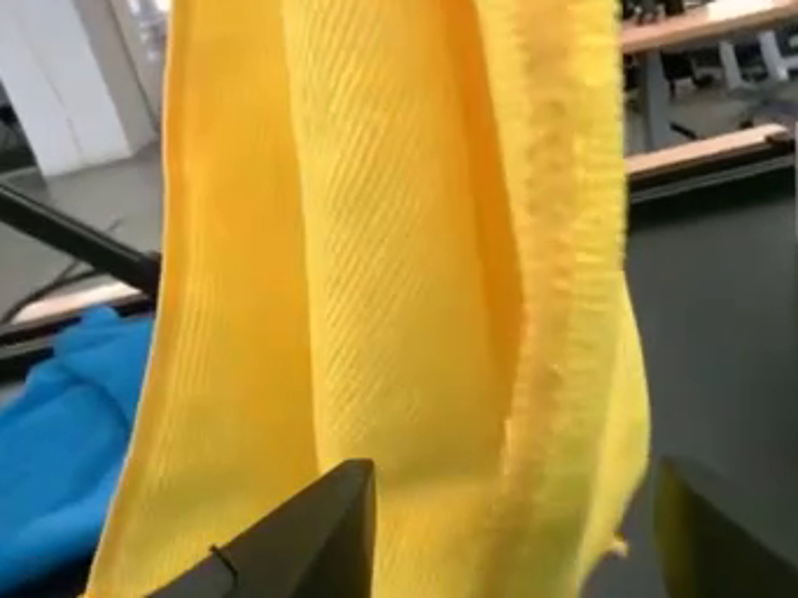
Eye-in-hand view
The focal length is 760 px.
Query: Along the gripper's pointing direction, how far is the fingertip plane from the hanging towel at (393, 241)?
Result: 2.3 centimetres
